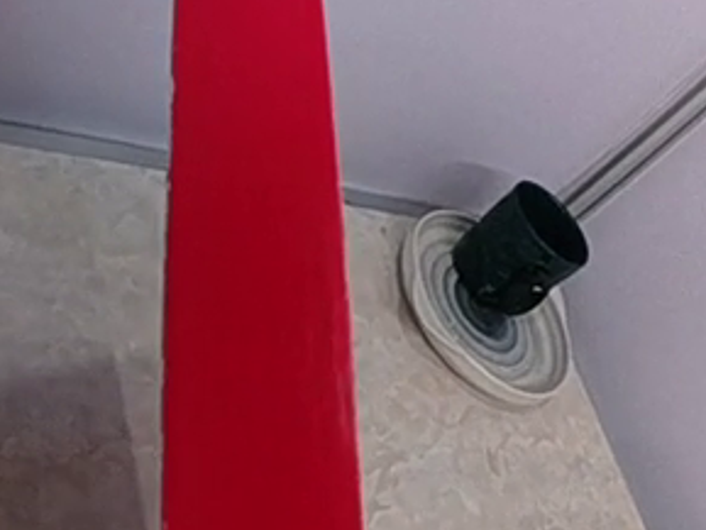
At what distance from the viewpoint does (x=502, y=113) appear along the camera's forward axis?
0.739m

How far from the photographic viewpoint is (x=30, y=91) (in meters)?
0.538

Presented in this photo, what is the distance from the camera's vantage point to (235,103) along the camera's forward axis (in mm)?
99

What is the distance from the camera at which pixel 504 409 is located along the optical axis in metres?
0.688

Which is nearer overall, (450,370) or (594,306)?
(450,370)

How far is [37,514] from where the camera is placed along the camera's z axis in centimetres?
39.3

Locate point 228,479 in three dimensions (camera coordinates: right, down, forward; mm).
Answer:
(-12, 21, 80)

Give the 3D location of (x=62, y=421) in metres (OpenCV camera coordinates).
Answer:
(-0.153, 0.083, 0.433)

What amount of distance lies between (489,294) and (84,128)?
1.162ft

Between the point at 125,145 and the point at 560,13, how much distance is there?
0.350 m

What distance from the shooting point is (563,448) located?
71.1 cm

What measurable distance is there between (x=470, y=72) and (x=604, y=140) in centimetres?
21.9

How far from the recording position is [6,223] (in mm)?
487

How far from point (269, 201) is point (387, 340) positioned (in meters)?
0.556

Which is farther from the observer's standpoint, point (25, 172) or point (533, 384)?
point (533, 384)

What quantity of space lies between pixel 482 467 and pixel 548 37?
342 mm

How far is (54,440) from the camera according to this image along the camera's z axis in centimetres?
42.5

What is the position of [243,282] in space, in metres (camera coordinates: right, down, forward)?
(-0.011, 0.002, 0.089)

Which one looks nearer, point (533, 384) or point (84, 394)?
point (84, 394)

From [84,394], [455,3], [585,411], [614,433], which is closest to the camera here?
[84,394]

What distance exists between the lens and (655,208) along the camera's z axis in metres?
0.841

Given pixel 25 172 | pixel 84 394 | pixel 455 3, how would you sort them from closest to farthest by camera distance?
1. pixel 84 394
2. pixel 25 172
3. pixel 455 3

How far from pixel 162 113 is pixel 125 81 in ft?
0.141
